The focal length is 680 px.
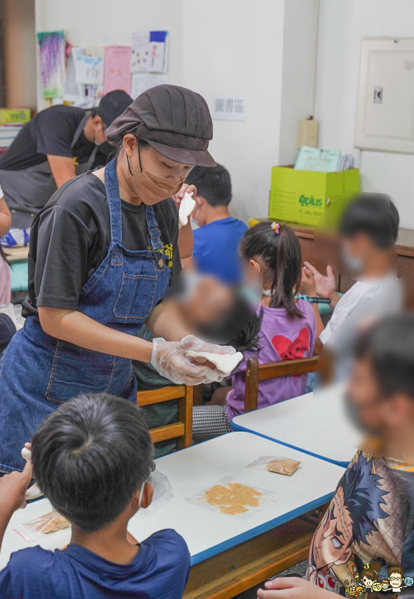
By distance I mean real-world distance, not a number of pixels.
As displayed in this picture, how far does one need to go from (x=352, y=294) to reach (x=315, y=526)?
0.89 m

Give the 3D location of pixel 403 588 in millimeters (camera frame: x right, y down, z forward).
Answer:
(324, 478, 1129)

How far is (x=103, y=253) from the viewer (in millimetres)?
1420

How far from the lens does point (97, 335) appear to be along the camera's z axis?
1381mm

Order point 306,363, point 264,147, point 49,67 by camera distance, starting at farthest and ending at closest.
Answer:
point 49,67
point 264,147
point 306,363

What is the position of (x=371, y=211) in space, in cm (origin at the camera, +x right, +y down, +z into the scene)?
(16, -8, 65)

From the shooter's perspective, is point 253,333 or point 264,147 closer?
point 253,333

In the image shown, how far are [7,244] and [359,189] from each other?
2.06 metres

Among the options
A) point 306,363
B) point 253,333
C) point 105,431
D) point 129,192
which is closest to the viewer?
point 105,431

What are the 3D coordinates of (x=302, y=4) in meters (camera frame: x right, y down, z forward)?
(0.52, -1.62, 3.73)

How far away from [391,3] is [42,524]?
10.5 feet

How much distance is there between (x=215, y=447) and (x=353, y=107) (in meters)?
2.57

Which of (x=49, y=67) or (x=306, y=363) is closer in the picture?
(x=306, y=363)

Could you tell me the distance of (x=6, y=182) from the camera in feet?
13.4

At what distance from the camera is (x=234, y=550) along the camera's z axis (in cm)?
174

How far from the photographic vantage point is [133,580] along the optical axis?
1.02 meters

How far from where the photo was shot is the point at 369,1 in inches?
144

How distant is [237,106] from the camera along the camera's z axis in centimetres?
398

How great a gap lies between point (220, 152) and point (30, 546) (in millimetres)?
3168

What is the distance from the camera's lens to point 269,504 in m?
1.59

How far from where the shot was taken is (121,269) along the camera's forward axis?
145cm

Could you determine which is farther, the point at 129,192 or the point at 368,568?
the point at 129,192

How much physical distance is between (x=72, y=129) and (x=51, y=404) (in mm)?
2643
